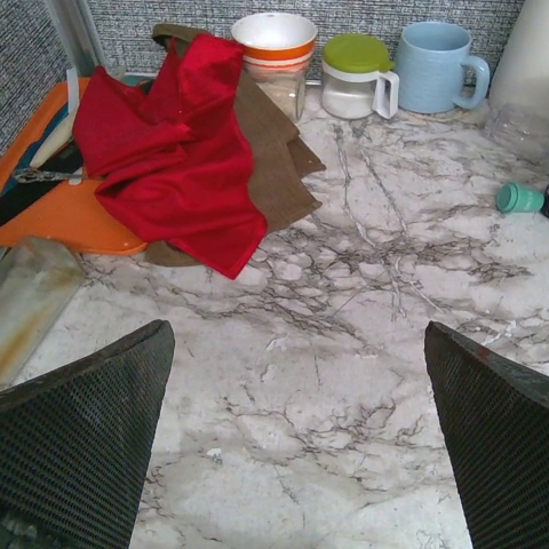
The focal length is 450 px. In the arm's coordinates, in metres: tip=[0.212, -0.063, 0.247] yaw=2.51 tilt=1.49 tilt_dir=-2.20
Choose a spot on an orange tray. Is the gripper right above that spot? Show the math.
Orange tray: at (69, 216)
Spot straight below the gripper: (288, 479)
Gap right in the image: about -0.250 m
Gap up in the image: about 0.268 m
Image right, in the arm's axes = (cos(yaw), sin(yaw)) = (cos(2.51), sin(2.51)) = (-0.807, 0.590)
Image up, in the arm's axes = (-sin(yaw), cos(yaw)) = (-0.590, -0.807)
Move = gap right * image right + gap up * image up = -0.250 * (-0.807, 0.590) + 0.268 * (-0.590, -0.807) = (0.044, -0.364) m
New position = tip + move = (0.212, -0.063) + (0.044, -0.364) = (0.256, -0.427) m
Length of the move = sqrt(0.044^2 + (-0.364)^2) = 0.367 m
Lined up (within 0.02 m)? 0.367 >= 0.02, so no
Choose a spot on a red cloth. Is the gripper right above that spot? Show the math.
Red cloth: at (170, 149)
Spot straight below the gripper: (288, 479)
Gap right in the image: about -0.134 m
Gap up in the image: about 0.324 m
Image right, in the arm's axes = (cos(yaw), sin(yaw)) = (cos(2.51), sin(2.51)) = (-0.807, 0.590)
Image up, in the arm's axes = (-sin(yaw), cos(yaw)) = (-0.590, -0.807)
Move = gap right * image right + gap up * image up = -0.134 * (-0.807, 0.590) + 0.324 * (-0.590, -0.807) = (-0.083, -0.341) m
New position = tip + move = (0.212, -0.063) + (-0.083, -0.341) = (0.129, -0.404) m
Length of the move = sqrt((-0.083)^2 + (-0.341)^2) = 0.351 m
Lined up (within 0.02 m)? 0.351 >= 0.02, so no
